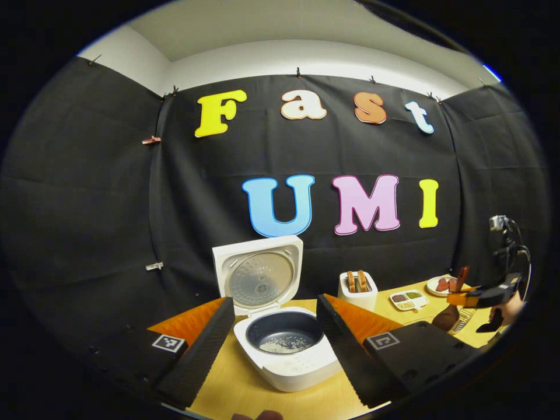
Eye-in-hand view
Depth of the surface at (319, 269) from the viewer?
About 819 millimetres.
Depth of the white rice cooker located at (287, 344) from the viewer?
About 405 millimetres.
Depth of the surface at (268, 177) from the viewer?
About 819 millimetres.
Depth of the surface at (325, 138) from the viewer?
About 819 millimetres.
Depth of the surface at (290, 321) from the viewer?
About 461 millimetres.
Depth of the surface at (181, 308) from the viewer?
About 791 millimetres.
